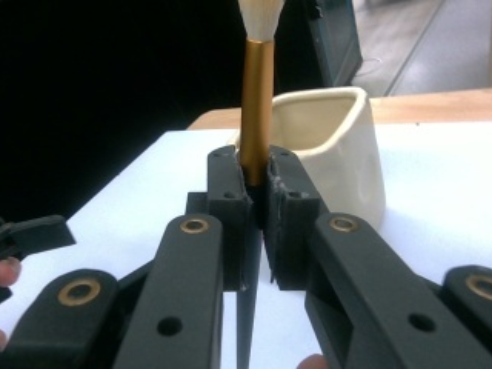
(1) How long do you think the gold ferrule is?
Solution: 44 millimetres.
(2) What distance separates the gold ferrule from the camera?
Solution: 97 millimetres.
